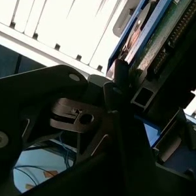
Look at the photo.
Operator: what is distance between the surface at column 29, row 42 and the disk located at column 195, row 10
Use centimeters. Roughly is fine.
Robot: 39 centimeters
Operator: Please compare the disk located at column 195, row 10 and the surface at column 0, row 13 and say which is nearer to the camera.
Robot: the disk located at column 195, row 10
Operator: How distant is the surface at column 25, row 80 from the surface at column 123, row 157 (centimeters)? Roughly is fine.
Robot: 5 centimeters
Operator: Tell me the distance between the camera and the surface at column 29, row 42. Use centimeters. Roughly is fine.
Robot: 45 centimeters
Operator: When you look at this photo, can you tell me which of the two, the surface at column 25, row 80 or the surface at column 93, row 35, is positioned farther away from the camera that took it?
Robot: the surface at column 93, row 35
Operator: Depth estimate for the surface at column 123, row 157, please. Use centimeters. Roughly is fine.
Robot: 8 centimeters
Operator: So how far away from us is the surface at column 166, row 174 in this picture (centimeters)? Roughly is fine.
Robot: 9 centimeters
